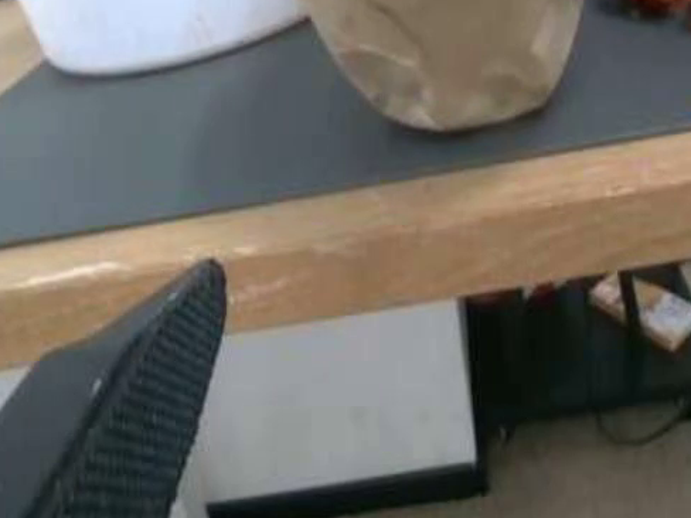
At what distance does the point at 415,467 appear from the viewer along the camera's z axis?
114.7 cm

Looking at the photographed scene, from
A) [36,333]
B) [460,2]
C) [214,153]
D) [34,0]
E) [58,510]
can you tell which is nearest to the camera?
[58,510]

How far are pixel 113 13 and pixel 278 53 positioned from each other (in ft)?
0.264

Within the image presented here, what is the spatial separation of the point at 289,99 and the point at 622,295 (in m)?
1.053

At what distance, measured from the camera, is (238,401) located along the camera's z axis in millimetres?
1140

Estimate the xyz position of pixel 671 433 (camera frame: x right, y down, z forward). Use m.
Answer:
(0.544, 0.222, 1.106)

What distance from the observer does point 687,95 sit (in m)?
0.219

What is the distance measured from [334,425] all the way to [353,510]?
11.4cm

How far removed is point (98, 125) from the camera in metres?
0.325

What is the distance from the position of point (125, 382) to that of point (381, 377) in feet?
3.321

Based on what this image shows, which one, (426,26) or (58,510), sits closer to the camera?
(58,510)

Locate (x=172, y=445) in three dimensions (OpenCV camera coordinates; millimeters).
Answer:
(-25, 20, 107)

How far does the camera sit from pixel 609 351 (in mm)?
1183

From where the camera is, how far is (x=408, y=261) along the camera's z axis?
20.8cm

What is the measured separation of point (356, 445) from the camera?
3.755 feet

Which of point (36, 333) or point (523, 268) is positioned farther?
point (36, 333)

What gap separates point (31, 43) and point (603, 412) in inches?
39.31

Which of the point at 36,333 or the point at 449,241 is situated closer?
the point at 449,241

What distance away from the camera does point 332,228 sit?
0.214 m

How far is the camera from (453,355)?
106.6cm

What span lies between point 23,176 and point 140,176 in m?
0.057

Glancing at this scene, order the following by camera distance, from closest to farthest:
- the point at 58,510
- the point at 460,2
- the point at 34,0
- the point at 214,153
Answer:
the point at 58,510
the point at 460,2
the point at 214,153
the point at 34,0

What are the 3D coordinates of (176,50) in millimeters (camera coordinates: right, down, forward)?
(-84, -79, 359)
